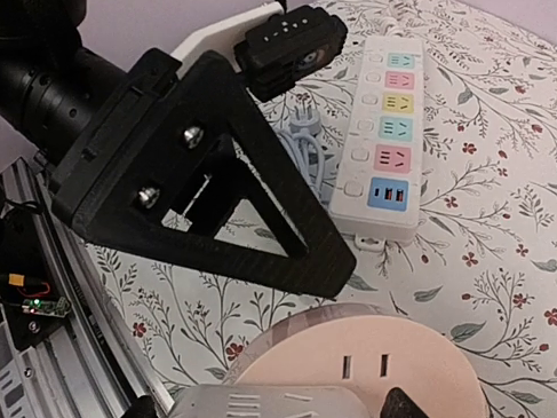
### Estimate depth: the point at x=16, y=379.
29.9 centimetres

### Estimate depth: the point at x=476, y=285.
29.9 centimetres

### Estimate depth: the point at x=454, y=364.
11.6 centimetres

### Estimate depth: the point at x=96, y=1.
44.9 centimetres

### Estimate depth: the point at x=373, y=321.
11.6 centimetres

### Estimate depth: the point at x=98, y=26.
47.4 centimetres

### What distance separates the point at x=152, y=318 from the camera?
32.7 centimetres

### How far is the point at x=152, y=318 to the point at x=476, y=285?
28.4 centimetres

